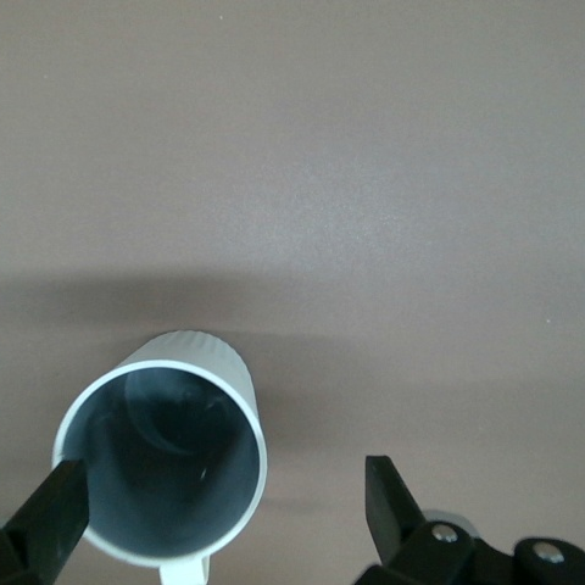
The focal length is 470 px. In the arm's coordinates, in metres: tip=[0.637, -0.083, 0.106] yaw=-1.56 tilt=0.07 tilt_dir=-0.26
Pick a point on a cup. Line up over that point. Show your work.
Cup: at (166, 433)
Spot straight below the gripper: (233, 396)
Offset right in the picture ≈ -0.036 m
Offset up in the picture ≈ -0.020 m
Picture right, in the arm's axes = (cos(yaw), sin(yaw)) = (cos(-1.56), sin(-1.56)) = (0.011, -1.000)
Picture up, in the arm's axes = (-sin(yaw), cos(yaw)) = (1.000, 0.011)
Move = offset right × picture right + offset up × picture up = -0.036 × (0.011, -1.000) + (-0.020) × (1.000, 0.011) = (-0.020, 0.036) m
Goal = tip + move = (0.637, -0.083) + (-0.020, 0.036) = (0.617, -0.047) m
Length of the move = √((-0.020)² + 0.036²) = 0.041 m
Lined up before moving (within 0.02 m)? 0.041 ≥ 0.02, so no
